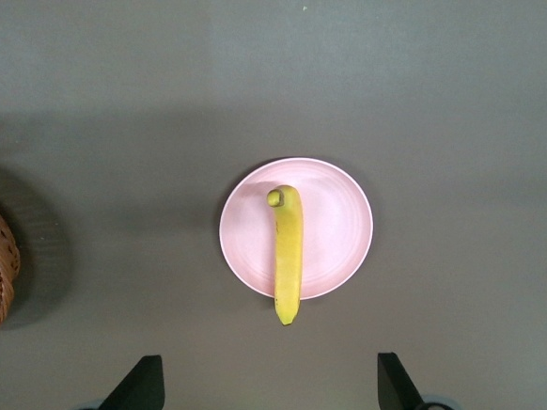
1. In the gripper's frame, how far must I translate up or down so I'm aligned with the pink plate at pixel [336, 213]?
Up by 0.040 meters
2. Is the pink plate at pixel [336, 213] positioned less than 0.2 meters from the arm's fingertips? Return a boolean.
False
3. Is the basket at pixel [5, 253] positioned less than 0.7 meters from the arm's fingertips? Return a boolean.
True
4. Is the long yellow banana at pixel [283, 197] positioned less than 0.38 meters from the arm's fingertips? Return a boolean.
True
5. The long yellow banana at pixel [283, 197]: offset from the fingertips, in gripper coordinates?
Right by 0.001 meters, up by 0.064 meters, forward by 0.234 meters
